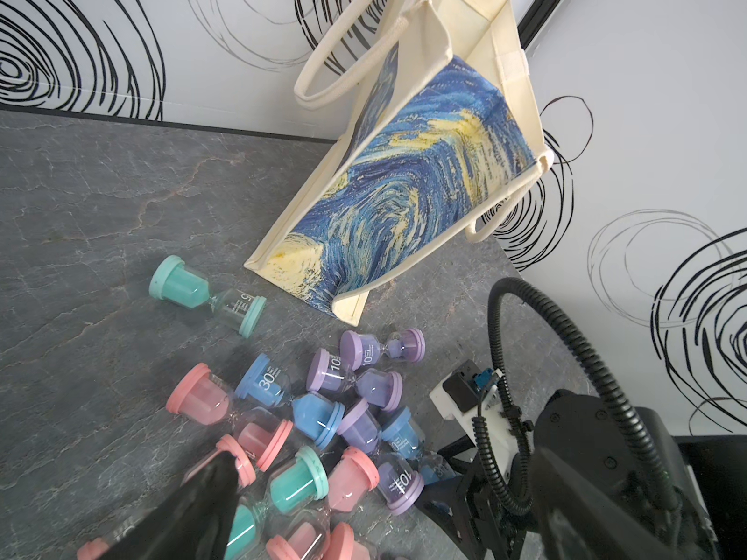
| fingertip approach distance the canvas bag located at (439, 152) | 24 cm |
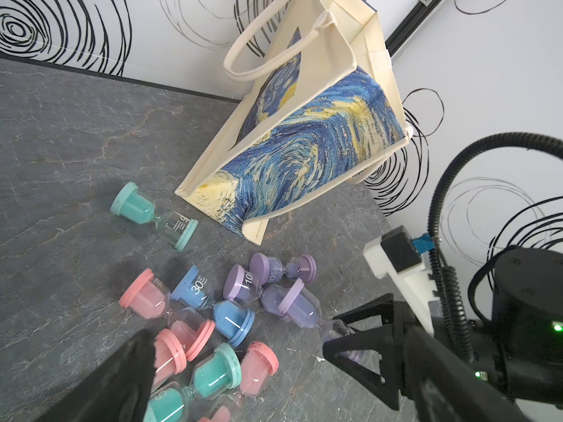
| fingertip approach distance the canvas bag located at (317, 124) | 27 cm |
